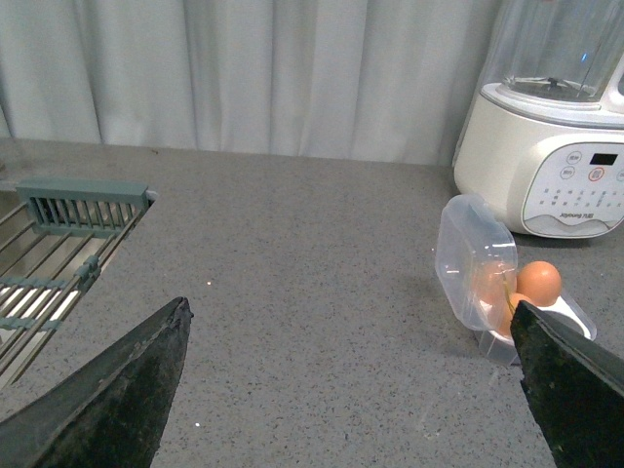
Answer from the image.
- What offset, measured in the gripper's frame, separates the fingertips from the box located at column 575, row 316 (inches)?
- 9.4 inches to the right, 7.0 inches down, 7.9 inches forward.
